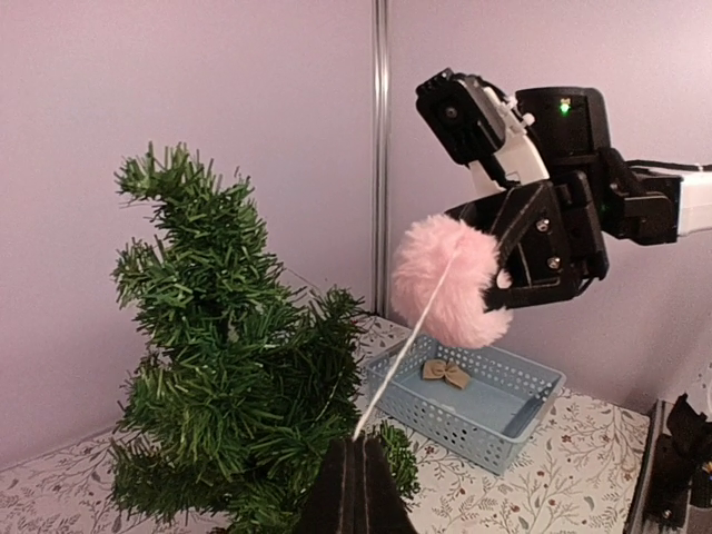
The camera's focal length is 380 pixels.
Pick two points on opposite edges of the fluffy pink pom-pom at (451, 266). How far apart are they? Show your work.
Real size: about 5.5 cm
Edges: (451, 218), (451, 345)
Size in the image = 345 - 218 = 127 px
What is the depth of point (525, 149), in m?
0.21
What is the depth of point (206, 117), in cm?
58.7
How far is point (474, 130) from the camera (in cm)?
19.2
